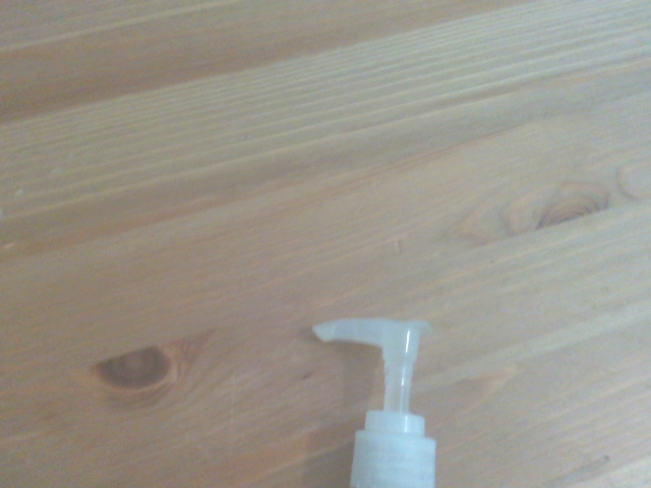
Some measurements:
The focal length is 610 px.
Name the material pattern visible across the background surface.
Wood grain with knots
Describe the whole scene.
A translucent whitish pump dispenser top sticks up from the bottom edge of the photo, with its spout pointing left. Behind it is a light brown wooden surface with diagonal grain and a few darker knots. The image is slightly blurry.
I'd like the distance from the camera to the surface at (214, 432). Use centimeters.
22.3 cm
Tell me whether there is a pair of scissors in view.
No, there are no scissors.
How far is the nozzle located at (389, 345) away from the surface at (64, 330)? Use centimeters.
12.1 cm
